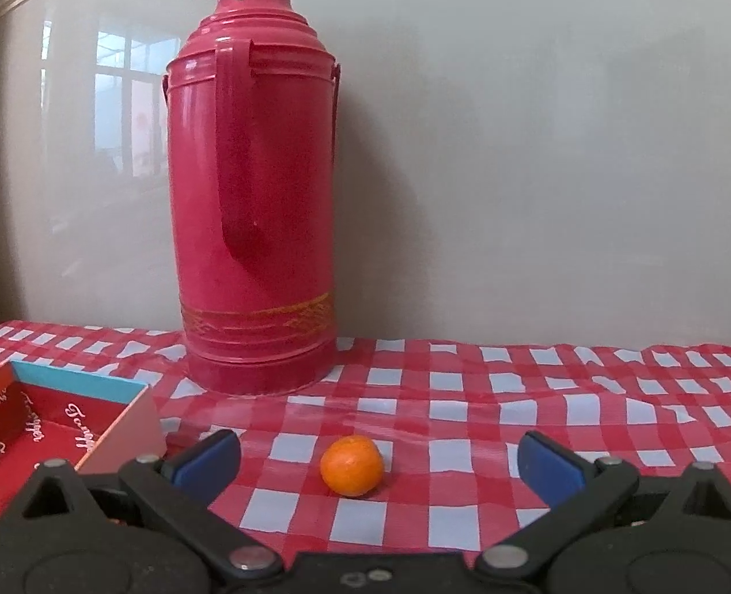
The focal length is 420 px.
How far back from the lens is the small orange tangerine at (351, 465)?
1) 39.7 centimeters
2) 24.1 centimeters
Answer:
2
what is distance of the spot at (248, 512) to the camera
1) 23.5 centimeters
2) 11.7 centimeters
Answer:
1
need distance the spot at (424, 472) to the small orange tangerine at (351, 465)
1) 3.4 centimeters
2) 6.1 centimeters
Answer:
2
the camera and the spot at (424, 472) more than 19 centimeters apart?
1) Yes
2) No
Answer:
1
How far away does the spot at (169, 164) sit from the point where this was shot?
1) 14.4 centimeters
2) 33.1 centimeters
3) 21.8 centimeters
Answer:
2
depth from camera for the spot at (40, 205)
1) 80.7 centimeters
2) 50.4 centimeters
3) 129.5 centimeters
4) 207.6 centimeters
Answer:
2
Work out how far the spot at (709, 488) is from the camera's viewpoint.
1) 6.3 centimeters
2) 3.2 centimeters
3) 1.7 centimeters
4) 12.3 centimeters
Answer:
1
